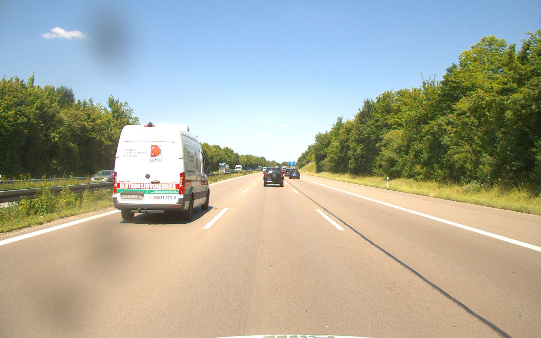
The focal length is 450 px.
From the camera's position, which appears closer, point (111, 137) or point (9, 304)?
point (9, 304)

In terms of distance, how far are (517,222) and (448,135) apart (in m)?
23.3

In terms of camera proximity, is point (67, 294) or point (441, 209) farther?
point (441, 209)

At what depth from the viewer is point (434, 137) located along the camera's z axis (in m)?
38.3

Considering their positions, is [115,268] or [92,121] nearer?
[115,268]

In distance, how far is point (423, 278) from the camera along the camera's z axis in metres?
6.54

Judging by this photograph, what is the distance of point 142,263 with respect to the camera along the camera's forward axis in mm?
7218

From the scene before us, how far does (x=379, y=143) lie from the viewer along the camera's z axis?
5342 centimetres

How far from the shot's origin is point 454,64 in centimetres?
3717

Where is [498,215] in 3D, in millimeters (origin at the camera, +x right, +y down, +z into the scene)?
(8053, 1671, 16388)

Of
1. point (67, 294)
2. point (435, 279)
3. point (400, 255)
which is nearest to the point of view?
point (67, 294)

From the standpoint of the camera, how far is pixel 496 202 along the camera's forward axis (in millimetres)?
20887

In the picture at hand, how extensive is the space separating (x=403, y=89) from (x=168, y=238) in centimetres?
5104

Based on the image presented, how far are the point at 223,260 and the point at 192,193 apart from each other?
5802mm

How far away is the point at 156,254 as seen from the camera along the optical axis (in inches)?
318

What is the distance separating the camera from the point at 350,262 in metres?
7.49

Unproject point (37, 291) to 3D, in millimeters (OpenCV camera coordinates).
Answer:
(-2924, 1466, 5603)

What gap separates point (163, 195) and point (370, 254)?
5116 millimetres

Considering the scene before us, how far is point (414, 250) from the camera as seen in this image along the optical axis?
8849 mm

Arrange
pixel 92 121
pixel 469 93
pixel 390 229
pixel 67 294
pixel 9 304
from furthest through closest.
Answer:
pixel 92 121, pixel 469 93, pixel 390 229, pixel 67 294, pixel 9 304

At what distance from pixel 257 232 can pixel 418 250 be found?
3.83 metres

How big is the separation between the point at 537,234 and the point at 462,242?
2807 mm

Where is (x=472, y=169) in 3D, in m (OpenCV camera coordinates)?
(13.10, 0.20, 30.24)
